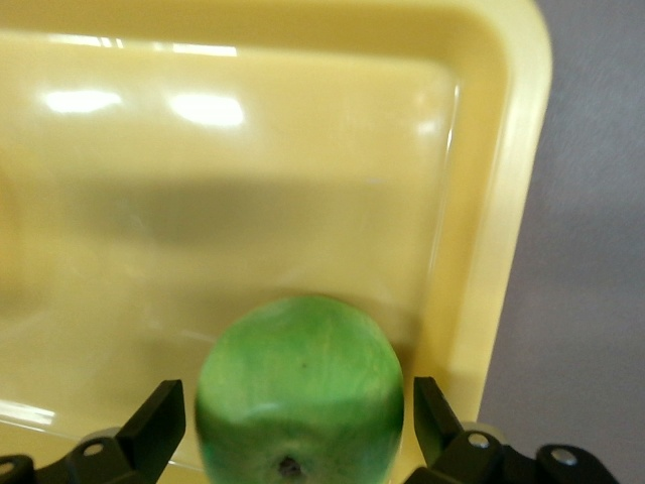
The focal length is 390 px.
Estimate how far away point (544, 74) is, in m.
0.119
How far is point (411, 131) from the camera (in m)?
0.156
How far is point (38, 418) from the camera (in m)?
0.226
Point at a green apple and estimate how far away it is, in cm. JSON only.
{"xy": [298, 405], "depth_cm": 11.7}
